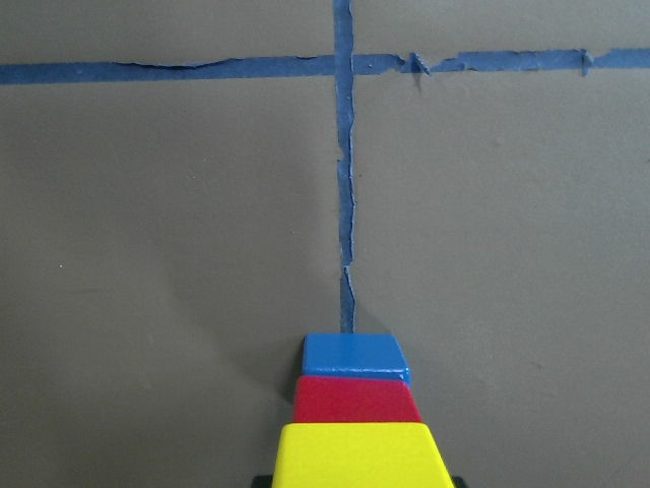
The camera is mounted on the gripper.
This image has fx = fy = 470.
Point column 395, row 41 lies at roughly 241mm from the camera.
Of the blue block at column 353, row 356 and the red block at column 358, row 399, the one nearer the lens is the red block.
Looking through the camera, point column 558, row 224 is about 256mm away.
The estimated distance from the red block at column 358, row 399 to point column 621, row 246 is 174mm.
